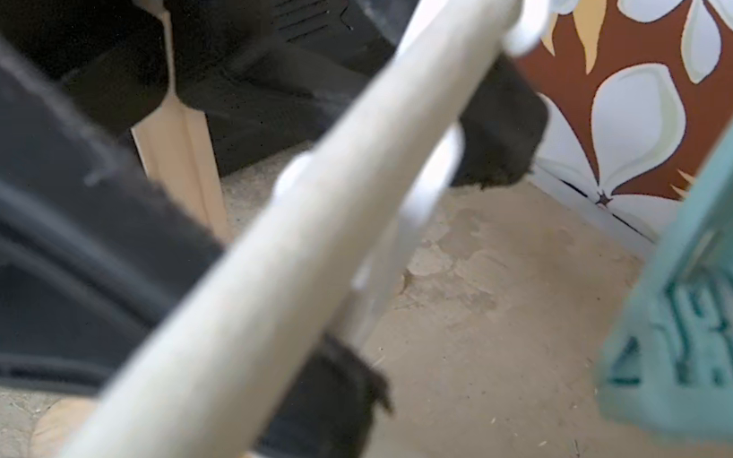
Where along the depth axis is point (508, 394), counting from the camera in mm? Around 347 mm
Could you check which is nearer to the camera, point (43, 375) or point (571, 105)? Point (43, 375)
Which of point (530, 136) and point (600, 201) is at the greater distance from the camera? Point (600, 201)
For this image, determine the depth of point (74, 121). (in mm) Around 51 mm
What depth does the camera see point (458, 327) at in mm? Around 375 mm
